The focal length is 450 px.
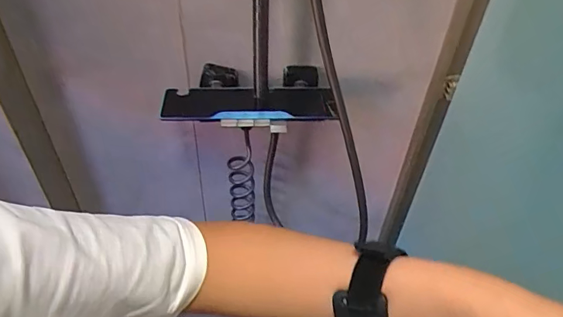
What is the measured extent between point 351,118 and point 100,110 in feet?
1.561

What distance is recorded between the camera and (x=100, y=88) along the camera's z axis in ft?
2.664

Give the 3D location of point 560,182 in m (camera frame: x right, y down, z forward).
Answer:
(0.483, 0.041, 0.777)

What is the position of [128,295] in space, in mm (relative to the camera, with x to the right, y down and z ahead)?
(-94, 84, 274)

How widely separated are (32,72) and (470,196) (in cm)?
83.7

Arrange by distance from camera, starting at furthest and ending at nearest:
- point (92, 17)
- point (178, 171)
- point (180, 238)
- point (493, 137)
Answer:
point (178, 171)
point (493, 137)
point (92, 17)
point (180, 238)

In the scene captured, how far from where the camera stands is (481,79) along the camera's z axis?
28.75 inches

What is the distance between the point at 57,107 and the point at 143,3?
0.275 metres

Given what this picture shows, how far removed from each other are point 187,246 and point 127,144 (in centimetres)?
62.0

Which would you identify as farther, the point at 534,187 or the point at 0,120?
the point at 534,187

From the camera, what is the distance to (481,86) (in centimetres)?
74.2

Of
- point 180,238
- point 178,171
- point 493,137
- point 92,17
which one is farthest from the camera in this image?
point 178,171

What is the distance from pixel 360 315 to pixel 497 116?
0.602 metres

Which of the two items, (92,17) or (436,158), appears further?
(436,158)

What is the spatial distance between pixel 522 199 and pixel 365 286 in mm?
673

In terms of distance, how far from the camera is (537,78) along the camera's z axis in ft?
2.254

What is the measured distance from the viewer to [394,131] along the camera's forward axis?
87.3cm

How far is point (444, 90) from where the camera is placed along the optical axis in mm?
789

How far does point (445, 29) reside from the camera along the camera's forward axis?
73.4 centimetres

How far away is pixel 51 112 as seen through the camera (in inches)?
32.72

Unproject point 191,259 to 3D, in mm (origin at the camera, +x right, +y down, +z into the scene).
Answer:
(-65, 73, 326)

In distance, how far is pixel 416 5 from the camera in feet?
2.308

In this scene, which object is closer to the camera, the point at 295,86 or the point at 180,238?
the point at 180,238
